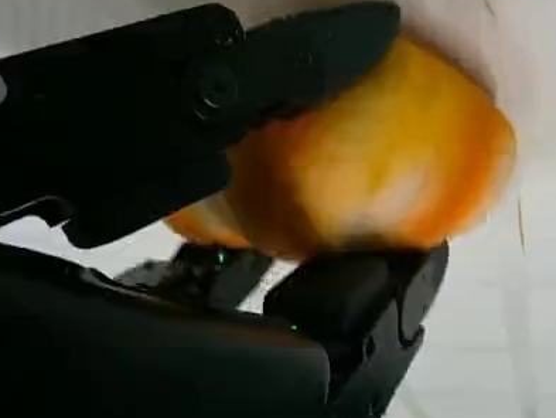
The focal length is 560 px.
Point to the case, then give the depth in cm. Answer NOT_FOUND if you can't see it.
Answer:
NOT_FOUND
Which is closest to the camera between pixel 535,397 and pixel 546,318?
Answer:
Pixel 546,318.
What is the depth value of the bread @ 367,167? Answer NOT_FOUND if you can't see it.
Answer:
11.4 cm.
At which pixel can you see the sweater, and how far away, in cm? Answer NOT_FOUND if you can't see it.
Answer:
NOT_FOUND
